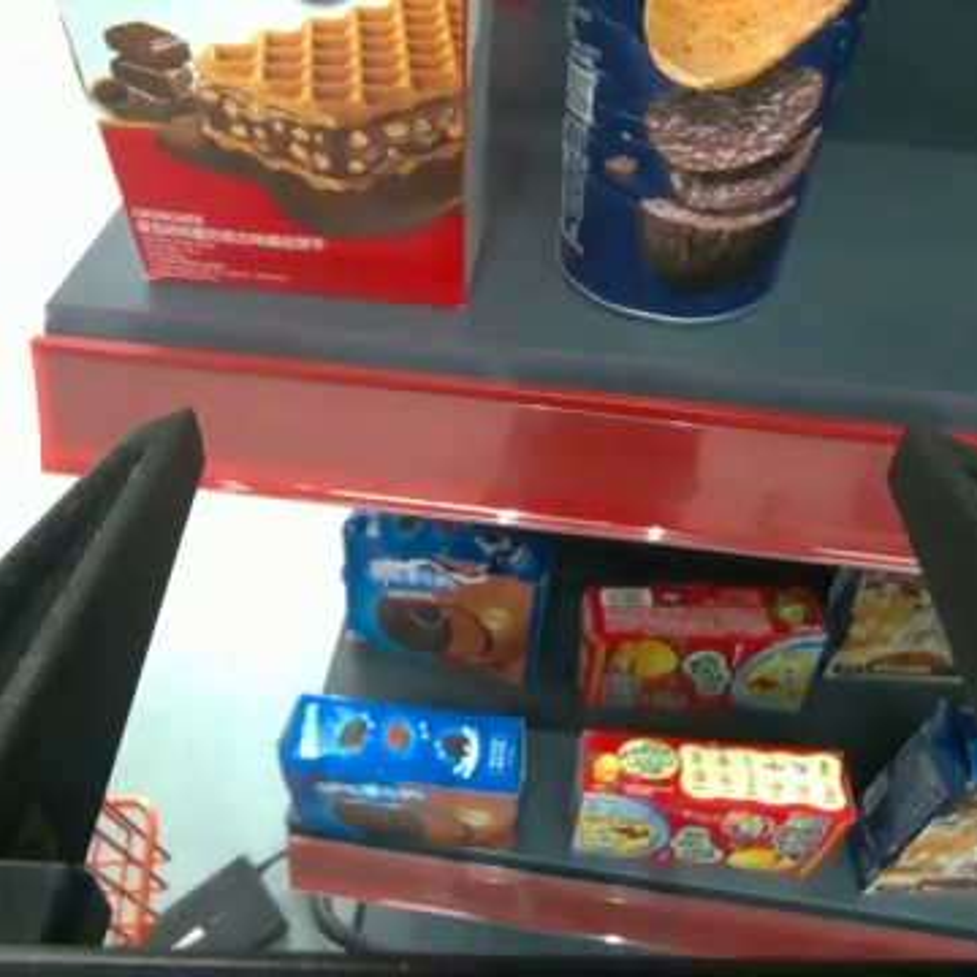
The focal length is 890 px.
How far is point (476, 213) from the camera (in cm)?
24.3
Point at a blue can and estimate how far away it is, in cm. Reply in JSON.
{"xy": [701, 77], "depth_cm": 19.5}
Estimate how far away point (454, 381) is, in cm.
23.9
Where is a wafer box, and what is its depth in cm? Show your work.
Position in the image: (291, 112)
Edges: (109, 153), (481, 153)
Apparent size = 481 − 109 = 372 px
Actual size ≈ 9.5 cm
Distance from the camera = focal length × actual size ÷ apparent size = 890 × 9.5 ÷ 372 = 22.7 cm
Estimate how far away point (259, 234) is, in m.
0.236
